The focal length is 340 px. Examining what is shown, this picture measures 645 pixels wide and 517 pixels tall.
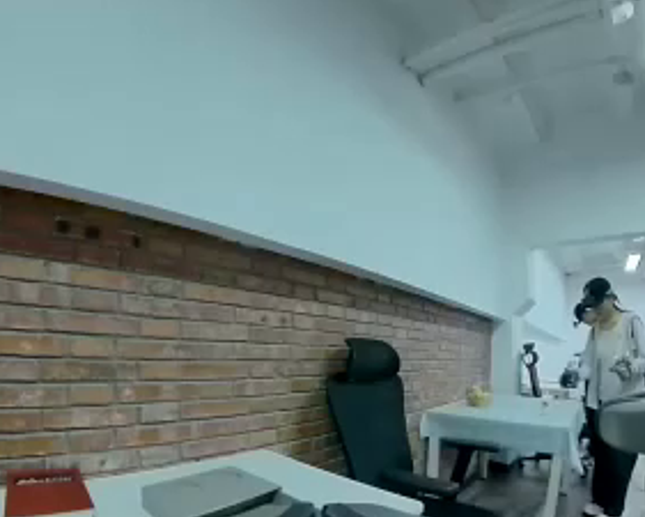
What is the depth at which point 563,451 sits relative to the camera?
1242 mm

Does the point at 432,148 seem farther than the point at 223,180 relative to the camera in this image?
Yes

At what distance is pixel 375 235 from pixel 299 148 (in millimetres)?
466

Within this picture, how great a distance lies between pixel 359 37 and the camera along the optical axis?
1.624 meters

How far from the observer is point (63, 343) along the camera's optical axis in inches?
25.87

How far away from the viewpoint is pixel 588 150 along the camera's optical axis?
8.970 ft

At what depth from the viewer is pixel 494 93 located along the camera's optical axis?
2.388 m

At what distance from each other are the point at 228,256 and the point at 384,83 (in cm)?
124.7

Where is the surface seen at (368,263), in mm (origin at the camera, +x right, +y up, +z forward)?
(177, -15, 1348)

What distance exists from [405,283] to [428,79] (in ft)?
4.523

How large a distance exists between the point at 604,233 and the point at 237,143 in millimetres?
3006

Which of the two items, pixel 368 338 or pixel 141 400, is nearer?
pixel 141 400

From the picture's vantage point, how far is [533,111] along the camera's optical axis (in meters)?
2.784

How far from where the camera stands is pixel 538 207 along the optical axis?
2.923 m

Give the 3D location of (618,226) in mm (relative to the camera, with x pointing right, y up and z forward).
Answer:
(2445, 382, 2453)

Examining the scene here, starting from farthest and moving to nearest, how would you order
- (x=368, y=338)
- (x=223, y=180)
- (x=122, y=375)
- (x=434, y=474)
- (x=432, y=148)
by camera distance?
1. (x=432, y=148)
2. (x=434, y=474)
3. (x=368, y=338)
4. (x=223, y=180)
5. (x=122, y=375)

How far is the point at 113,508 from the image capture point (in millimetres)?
495

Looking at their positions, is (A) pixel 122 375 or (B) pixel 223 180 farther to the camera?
(B) pixel 223 180

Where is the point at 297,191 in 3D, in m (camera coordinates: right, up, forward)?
(-0.079, 0.214, 1.124)

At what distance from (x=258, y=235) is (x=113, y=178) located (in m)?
0.406

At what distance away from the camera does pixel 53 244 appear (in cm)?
68.8

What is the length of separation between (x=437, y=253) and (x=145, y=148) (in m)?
1.496

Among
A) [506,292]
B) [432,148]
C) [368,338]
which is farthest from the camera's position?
[506,292]
